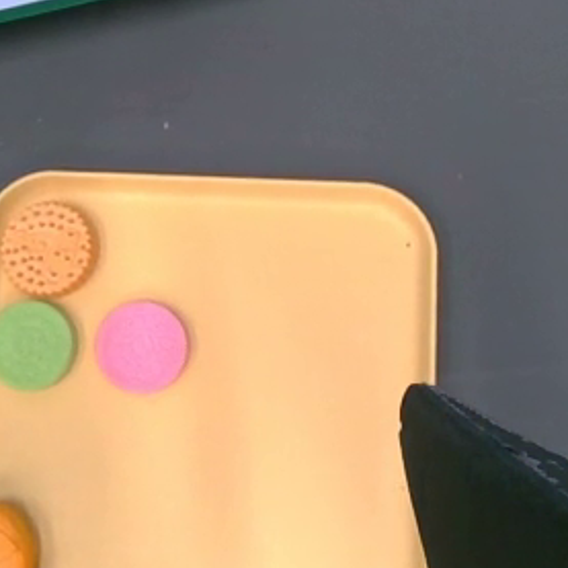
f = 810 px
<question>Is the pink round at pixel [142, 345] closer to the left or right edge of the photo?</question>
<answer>left</answer>
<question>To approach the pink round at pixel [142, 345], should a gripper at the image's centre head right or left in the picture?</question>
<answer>left</answer>
